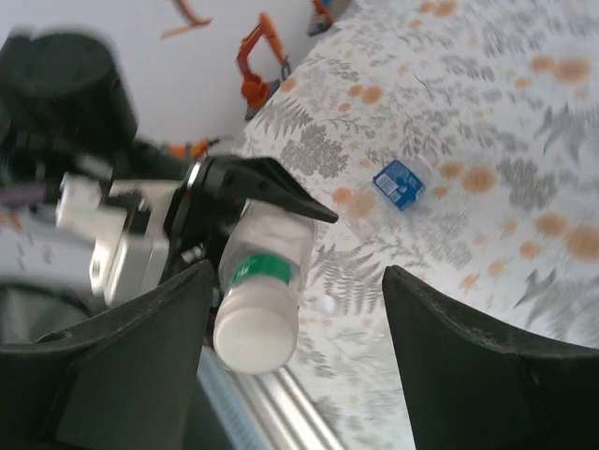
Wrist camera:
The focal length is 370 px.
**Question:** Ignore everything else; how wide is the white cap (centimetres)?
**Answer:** About 3.8 centimeters across.

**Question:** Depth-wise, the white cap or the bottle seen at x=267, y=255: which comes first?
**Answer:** The white cap sits closer.

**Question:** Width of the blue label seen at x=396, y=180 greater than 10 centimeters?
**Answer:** no

